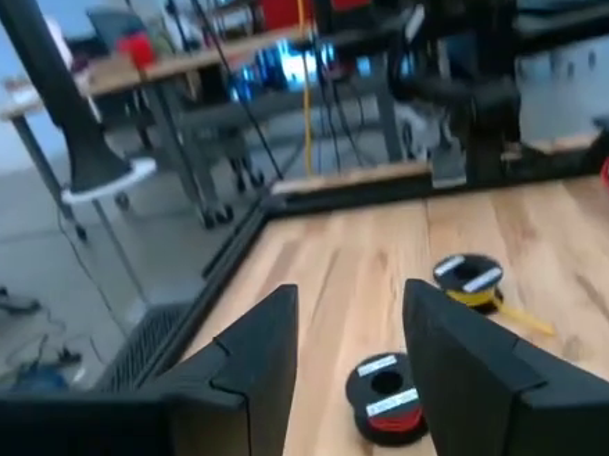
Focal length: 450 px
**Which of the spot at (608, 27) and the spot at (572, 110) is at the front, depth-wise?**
the spot at (608, 27)

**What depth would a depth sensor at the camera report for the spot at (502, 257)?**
0.51 m

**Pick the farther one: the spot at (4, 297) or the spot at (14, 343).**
the spot at (4, 297)

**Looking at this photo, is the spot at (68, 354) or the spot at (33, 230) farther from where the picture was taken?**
the spot at (33, 230)

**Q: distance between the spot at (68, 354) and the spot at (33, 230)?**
2.26 m

